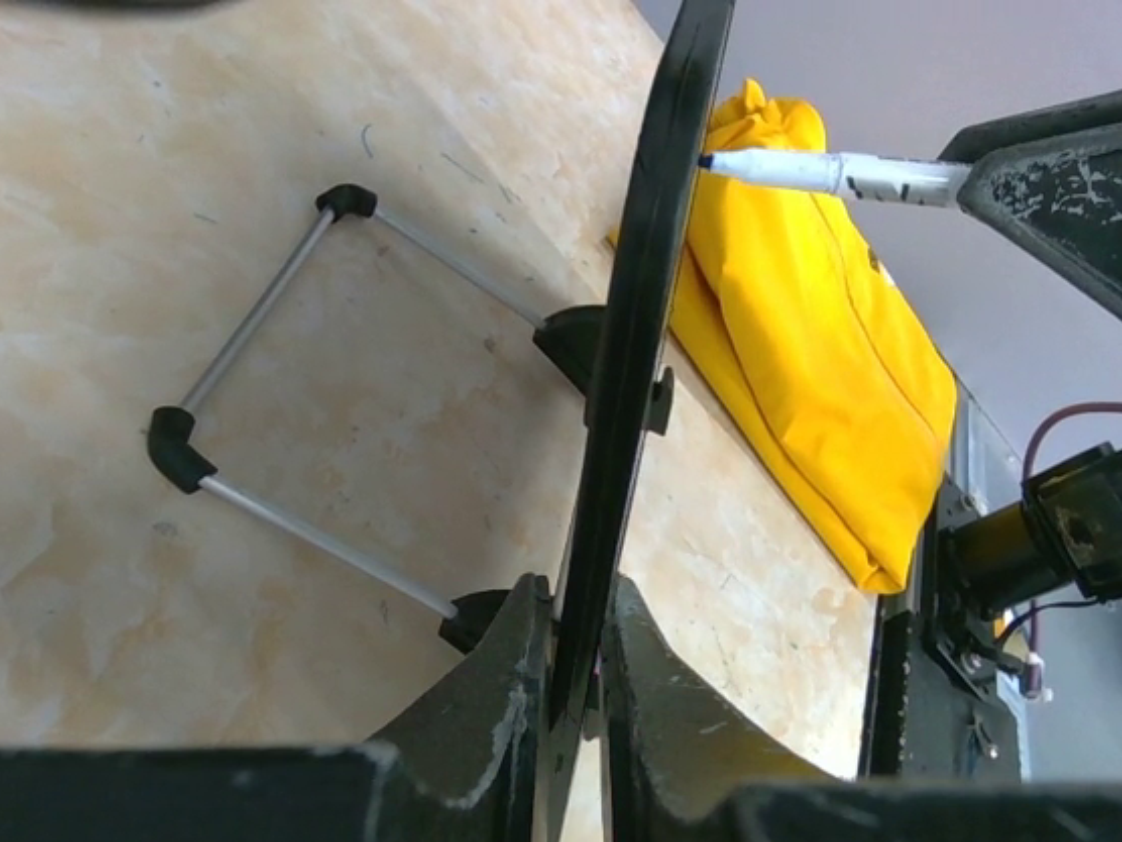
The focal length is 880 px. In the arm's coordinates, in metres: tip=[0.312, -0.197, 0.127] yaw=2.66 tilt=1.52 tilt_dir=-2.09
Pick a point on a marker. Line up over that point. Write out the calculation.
Marker: pixel (866, 176)
Spot straight below the gripper: (289, 777)
Offset right in the picture ≈ 0.042 m
Offset up in the picture ≈ 0.099 m
Picture right, in the arm's axes = (cos(yaw), sin(yaw)) = (cos(2.66), sin(2.66)) = (-0.886, 0.463)
Picture up, in the arm's axes = (-sin(yaw), cos(yaw)) = (-0.463, -0.886)
Move = offset right · picture right + offset up · picture up = 0.042 · (-0.886, 0.463) + 0.099 · (-0.463, -0.886) = (-0.083, -0.068) m
Target = tip + move = (0.312, -0.197) + (-0.083, -0.068) = (0.229, -0.265) m
Length of the move = √((-0.083)² + (-0.068)²) = 0.107 m
Lined up already (within 0.02 m)? 0.107 ≥ 0.02, so no
